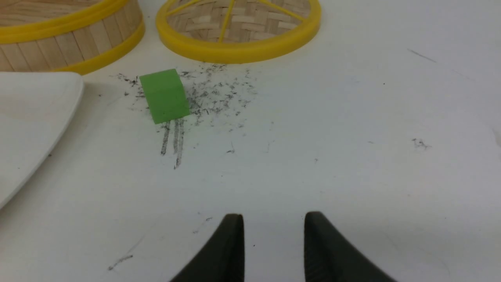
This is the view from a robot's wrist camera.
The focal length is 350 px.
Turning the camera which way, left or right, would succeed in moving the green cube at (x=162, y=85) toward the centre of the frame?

Left

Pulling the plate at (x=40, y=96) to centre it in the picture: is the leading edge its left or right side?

Right

